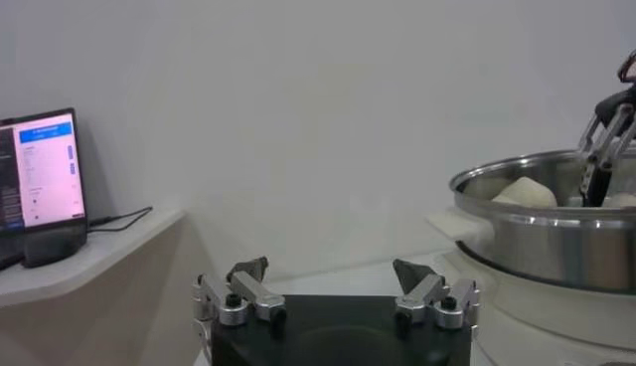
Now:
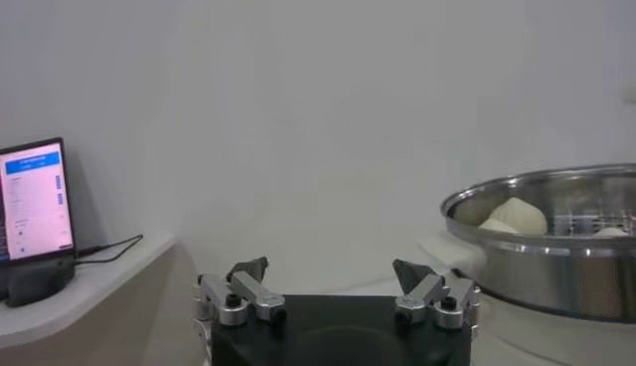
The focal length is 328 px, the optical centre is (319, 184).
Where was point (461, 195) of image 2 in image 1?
[471, 173]
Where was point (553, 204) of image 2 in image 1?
[561, 184]
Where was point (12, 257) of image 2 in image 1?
[27, 223]
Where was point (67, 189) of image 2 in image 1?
[78, 159]
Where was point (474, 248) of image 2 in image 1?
[482, 221]
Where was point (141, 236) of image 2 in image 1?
[150, 208]
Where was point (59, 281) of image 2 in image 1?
[72, 246]
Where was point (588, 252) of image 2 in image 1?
[598, 223]
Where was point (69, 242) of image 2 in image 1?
[81, 211]
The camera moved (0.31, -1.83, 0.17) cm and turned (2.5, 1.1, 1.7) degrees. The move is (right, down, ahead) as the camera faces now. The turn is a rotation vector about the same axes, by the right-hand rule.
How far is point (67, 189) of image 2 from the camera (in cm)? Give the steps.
In image 1: (78, 159)
Lens distortion: small
Corrected for the turn = (78, 159) rotated by (-2.5, -1.1, -1.7) degrees = (68, 180)
Disparity in y = 180 - 189 = -9 px, too small to triangulate
Depth by eye ≈ 67.7 cm
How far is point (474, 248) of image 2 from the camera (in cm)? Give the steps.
In image 1: (482, 221)
Lens distortion: small
Corrected for the turn = (482, 221) rotated by (-2.5, -1.1, -1.7) degrees = (476, 230)
Disparity in y = 230 - 248 = -18 px
Pixels from centre = 230 - 184 = 46 px
Depth = (focal length * move down - pixels from centre * move ahead) / disparity = (328 * (-1.83) - 46 * 0.17) / (-18) = (-600.24 - 7.82) / (-18) = -608.06 / (-18) = 33.8 cm
